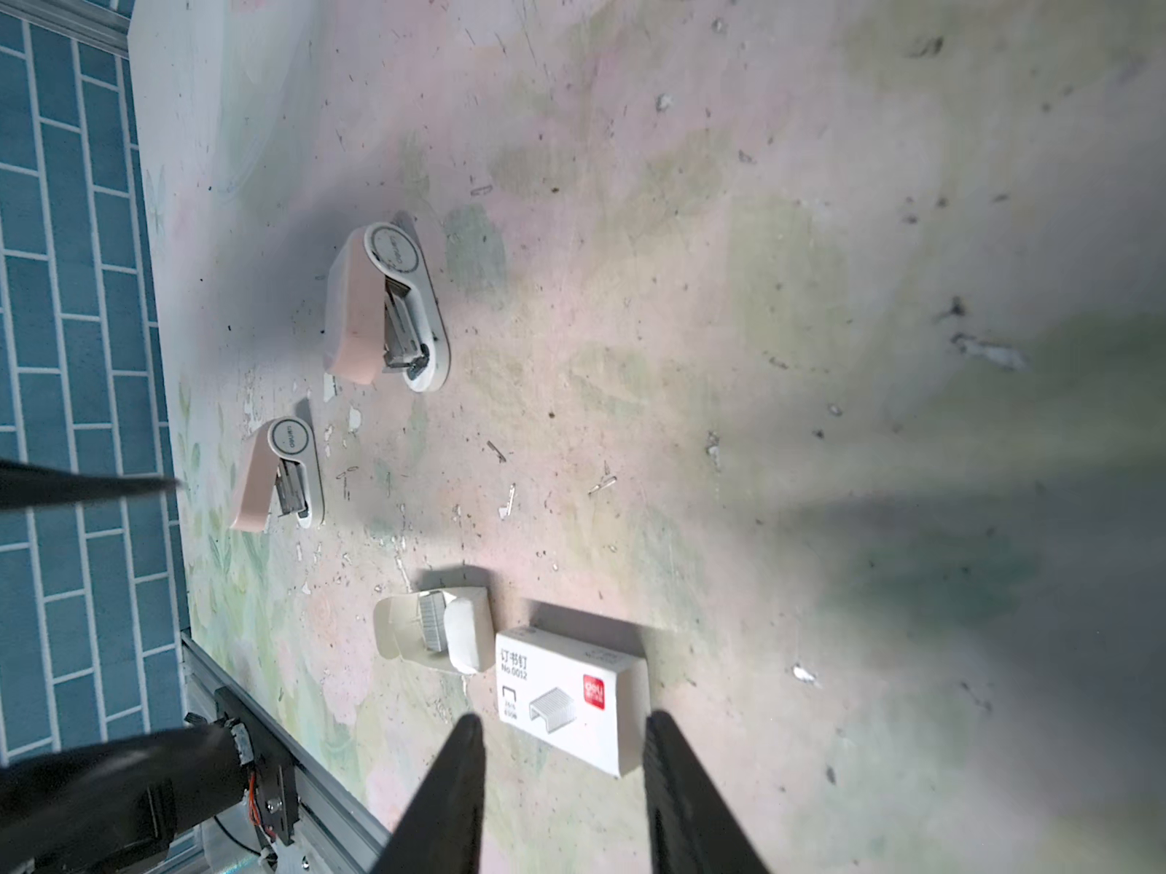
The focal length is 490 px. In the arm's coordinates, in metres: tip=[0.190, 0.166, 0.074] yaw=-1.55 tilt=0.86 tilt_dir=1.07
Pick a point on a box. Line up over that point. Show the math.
Box: at (571, 690)
Where the gripper would land: (709, 634)
Gap right in the picture ≈ -0.036 m
Gap up in the picture ≈ -0.022 m
Picture right, in the arm's axes = (cos(yaw), sin(yaw)) = (cos(-1.55), sin(-1.55)) = (0.021, -1.000)
Picture up, in the arm's axes = (-sin(yaw), cos(yaw)) = (1.000, 0.021)
Move = gap right * picture right + gap up * picture up = -0.036 * (0.021, -1.000) + (-0.022) * (1.000, 0.021) = (-0.023, 0.036) m
Goal = tip + move = (0.190, 0.166) + (-0.023, 0.036) = (0.167, 0.202) m
Length of the move = sqrt((-0.023)^2 + 0.036^2) = 0.043 m
Already lined up (within 0.02 m)? 0.043 >= 0.02, so no
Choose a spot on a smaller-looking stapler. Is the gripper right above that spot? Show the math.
Smaller-looking stapler: at (280, 468)
Where the gripper would land: (709, 634)
Gap right in the picture ≈ -0.272 m
Gap up in the picture ≈ 0.027 m
Picture right, in the arm's axes = (cos(yaw), sin(yaw)) = (cos(-1.55), sin(-1.55)) = (0.021, -1.000)
Picture up, in the arm's axes = (-sin(yaw), cos(yaw)) = (1.000, 0.021)
Move = gap right * picture right + gap up * picture up = -0.272 * (0.021, -1.000) + 0.027 * (1.000, 0.021) = (0.021, 0.273) m
Goal = tip + move = (0.190, 0.166) + (0.021, 0.273) = (0.211, 0.439) m
Length of the move = sqrt(0.021^2 + 0.273^2) = 0.274 m
Lined up (within 0.02 m)? 0.274 >= 0.02, so no
